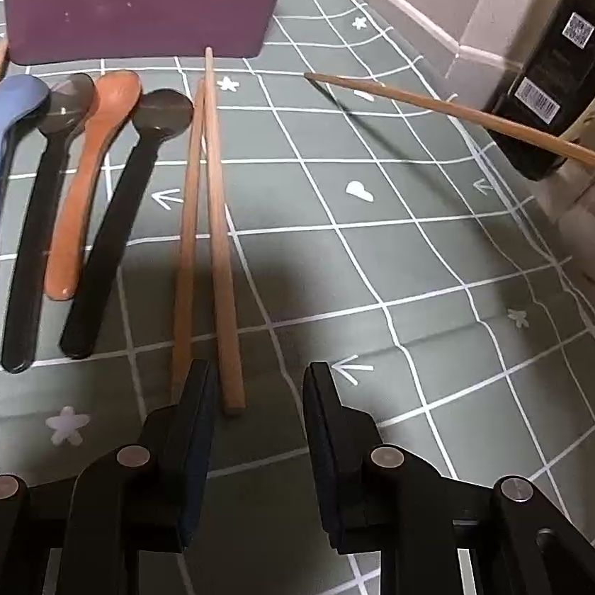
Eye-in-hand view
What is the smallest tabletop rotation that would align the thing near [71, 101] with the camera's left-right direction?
Approx. 81°.

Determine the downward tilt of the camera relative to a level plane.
Approx. 52°.

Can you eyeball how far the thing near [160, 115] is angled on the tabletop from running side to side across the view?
Approx. 85°.

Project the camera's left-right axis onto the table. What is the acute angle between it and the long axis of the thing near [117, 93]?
Approx. 80°.

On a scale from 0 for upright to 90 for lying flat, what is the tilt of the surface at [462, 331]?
Approx. 90°.

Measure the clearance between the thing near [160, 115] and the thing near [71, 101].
Approx. 1.0 centimeters.

